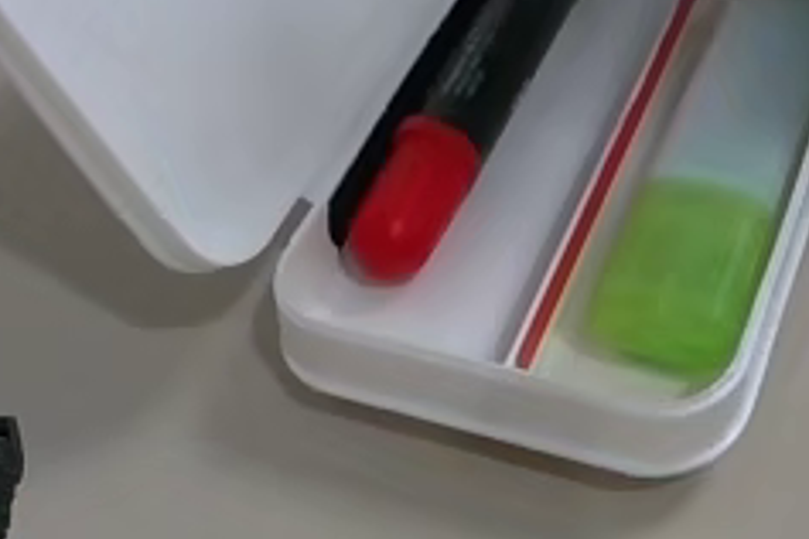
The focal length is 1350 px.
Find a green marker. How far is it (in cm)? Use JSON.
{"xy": [721, 189], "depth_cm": 25.6}
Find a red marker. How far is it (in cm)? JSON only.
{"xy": [455, 134], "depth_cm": 26.3}
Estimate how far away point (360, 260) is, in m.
0.253
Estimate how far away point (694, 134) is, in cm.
26.8
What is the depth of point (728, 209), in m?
0.251
